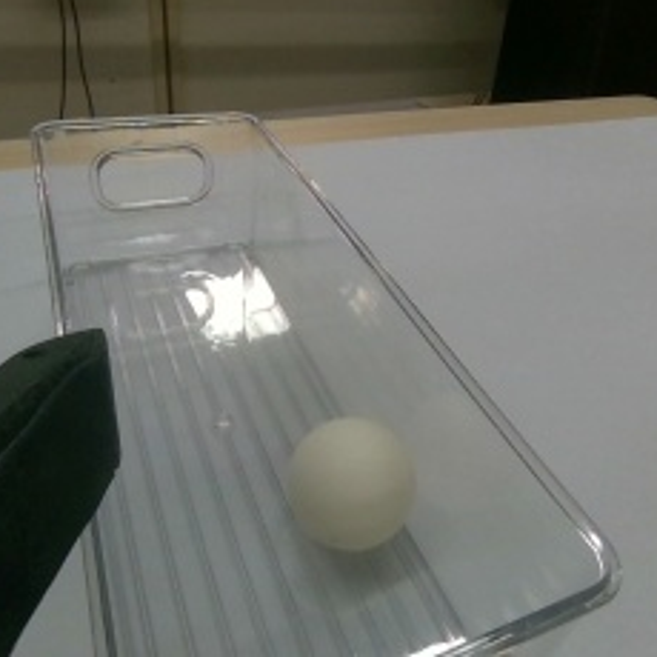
> With the gripper opened to 0.02 m, will the small white smooth ball fit between the fingers?
no
> Find the distance between the small white smooth ball and the camera. Use meters. Reply in plain English.
The small white smooth ball sits about 0.182 m away.
